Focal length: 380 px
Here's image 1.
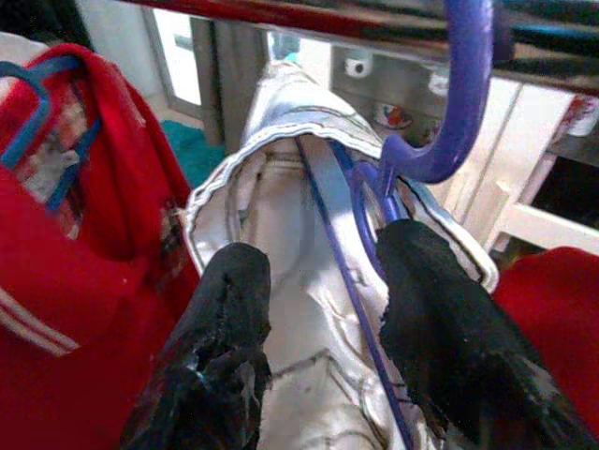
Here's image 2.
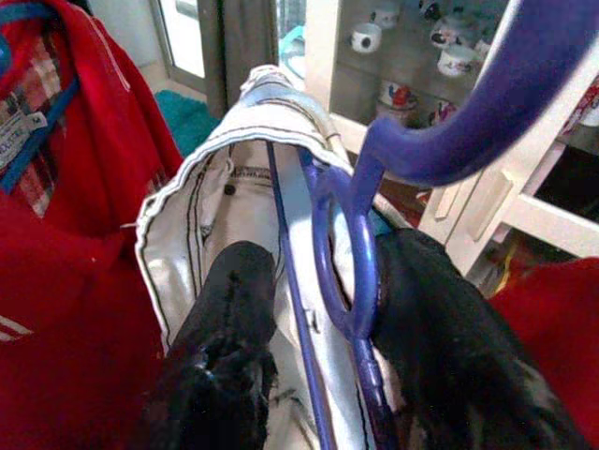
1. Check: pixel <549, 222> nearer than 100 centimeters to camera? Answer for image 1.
Yes
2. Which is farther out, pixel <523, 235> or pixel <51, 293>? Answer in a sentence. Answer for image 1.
That's pixel <523, 235>.
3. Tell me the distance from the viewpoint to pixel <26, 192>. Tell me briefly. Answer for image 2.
Depth: 26.6 centimeters.
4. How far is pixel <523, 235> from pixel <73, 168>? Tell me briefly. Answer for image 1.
Around 64.5 centimeters.
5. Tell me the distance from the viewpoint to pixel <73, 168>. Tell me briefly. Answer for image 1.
27.3 centimeters from the camera.
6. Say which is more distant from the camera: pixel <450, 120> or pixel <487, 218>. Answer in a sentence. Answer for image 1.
Pixel <487, 218> sits farther back.
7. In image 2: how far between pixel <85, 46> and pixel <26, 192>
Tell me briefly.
~11.7 centimeters
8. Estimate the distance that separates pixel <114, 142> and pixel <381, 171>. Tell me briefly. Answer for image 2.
30.8 centimeters
